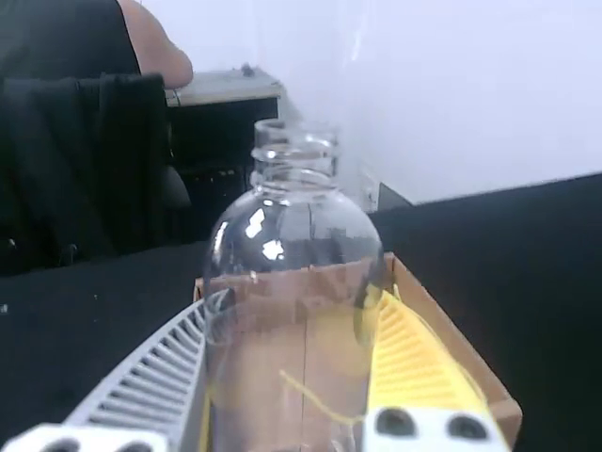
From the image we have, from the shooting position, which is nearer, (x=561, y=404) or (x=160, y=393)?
(x=160, y=393)

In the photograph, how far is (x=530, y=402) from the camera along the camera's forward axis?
0.325m

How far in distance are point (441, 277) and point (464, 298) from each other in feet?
0.184

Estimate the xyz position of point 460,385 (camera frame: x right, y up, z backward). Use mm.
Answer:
(32, -32, -86)

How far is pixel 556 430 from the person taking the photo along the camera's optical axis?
0.974 feet

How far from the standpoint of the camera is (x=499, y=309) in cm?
44.8

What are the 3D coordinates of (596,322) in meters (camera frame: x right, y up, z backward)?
(0.282, -0.091, -0.405)

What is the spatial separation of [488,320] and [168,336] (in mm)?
402

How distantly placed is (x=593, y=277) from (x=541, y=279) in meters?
0.054

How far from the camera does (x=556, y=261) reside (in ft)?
1.737

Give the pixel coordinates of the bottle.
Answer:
(293,312)

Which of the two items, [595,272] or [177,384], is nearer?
[177,384]

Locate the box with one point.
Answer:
(494, 406)

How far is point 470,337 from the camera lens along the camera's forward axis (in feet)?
1.341

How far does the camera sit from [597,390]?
0.326 metres

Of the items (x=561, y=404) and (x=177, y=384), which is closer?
(x=177, y=384)

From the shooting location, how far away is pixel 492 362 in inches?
14.68

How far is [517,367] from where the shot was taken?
363 mm

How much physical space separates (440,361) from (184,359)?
0.186 ft
